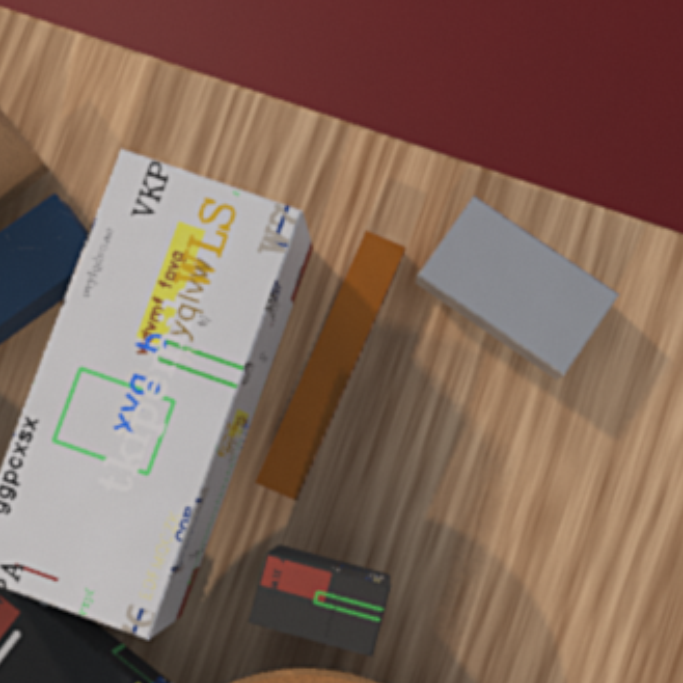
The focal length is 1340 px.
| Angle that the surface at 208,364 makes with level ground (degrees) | 0 |
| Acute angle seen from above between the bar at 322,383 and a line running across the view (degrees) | 66 |
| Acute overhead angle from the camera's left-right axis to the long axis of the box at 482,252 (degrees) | 35 |
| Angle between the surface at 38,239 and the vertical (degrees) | 90 |
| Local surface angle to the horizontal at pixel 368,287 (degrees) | 0 |
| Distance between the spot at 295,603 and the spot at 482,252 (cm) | 15 |
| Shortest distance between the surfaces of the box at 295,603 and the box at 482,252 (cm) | 10 |
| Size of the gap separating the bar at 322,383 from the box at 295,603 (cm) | 2 |
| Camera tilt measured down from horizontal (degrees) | 84 |
